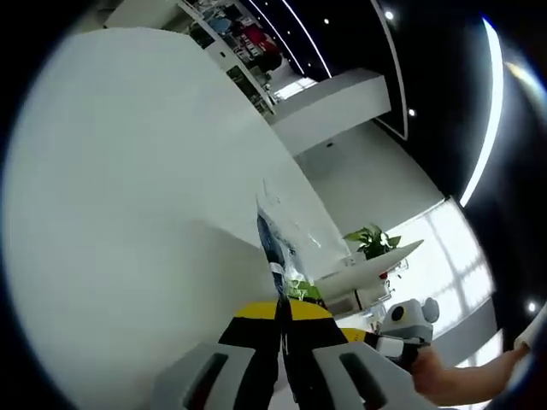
Pixel (335, 166) is how far from the camera?
Options: 3.07 metres | 1.93 metres | 4.88 metres
3.07 metres
Which lies at the greater depth: pixel (307, 184) or pixel (358, 117)?
Options: pixel (307, 184) | pixel (358, 117)
pixel (358, 117)
Looking at this photo, is pixel (426, 261) or pixel (332, 272) farther from where the picture was taken?
Options: pixel (332, 272) | pixel (426, 261)
pixel (426, 261)
how far away is pixel (261, 79) from the camera in this shot
Options: 4.35 metres | 1.54 metres | 2.59 metres
2.59 metres
